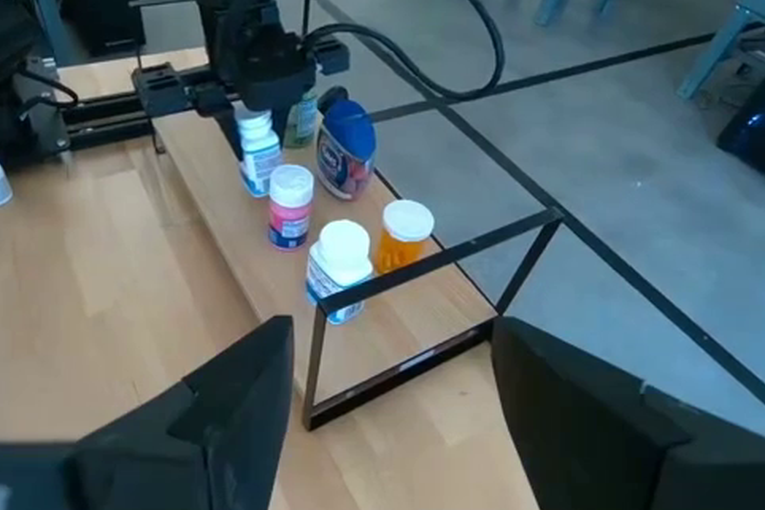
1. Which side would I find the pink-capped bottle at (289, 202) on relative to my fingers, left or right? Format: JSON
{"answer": "left"}
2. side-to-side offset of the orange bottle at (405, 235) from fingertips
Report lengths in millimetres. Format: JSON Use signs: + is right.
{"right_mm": 45}
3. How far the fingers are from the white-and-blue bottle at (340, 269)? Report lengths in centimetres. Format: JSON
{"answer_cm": 30.2}
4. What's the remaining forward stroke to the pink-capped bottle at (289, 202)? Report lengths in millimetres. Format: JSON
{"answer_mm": 351}
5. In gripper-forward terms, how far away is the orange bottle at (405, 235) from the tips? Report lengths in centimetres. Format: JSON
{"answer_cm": 34.0}
